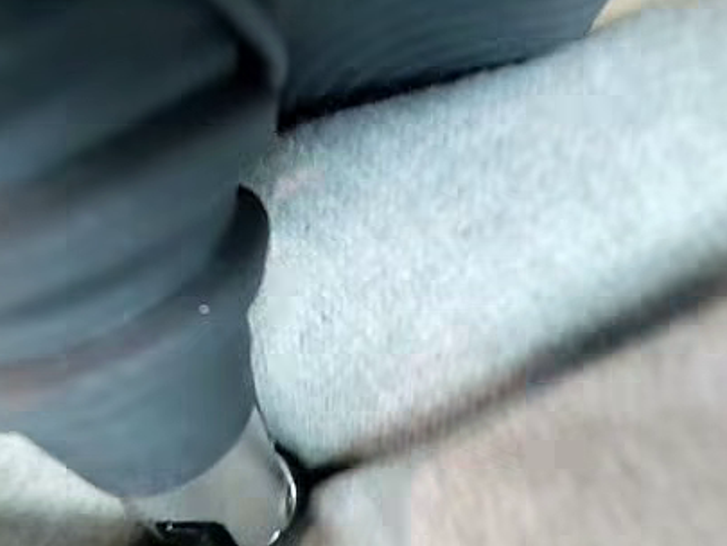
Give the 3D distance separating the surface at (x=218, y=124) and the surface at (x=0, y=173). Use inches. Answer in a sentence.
The surface at (x=0, y=173) lies at a distance from the surface at (x=218, y=124) of about 1.1 in.
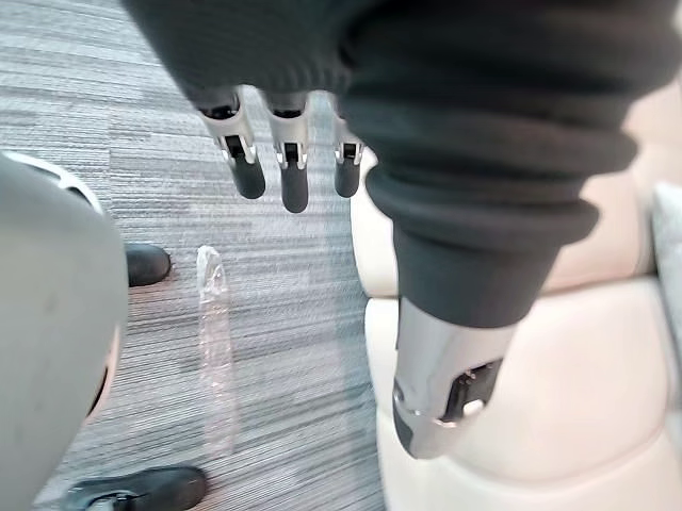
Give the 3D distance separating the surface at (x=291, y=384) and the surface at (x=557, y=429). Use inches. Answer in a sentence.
The surface at (x=557, y=429) lies at a distance from the surface at (x=291, y=384) of about 16.0 in.
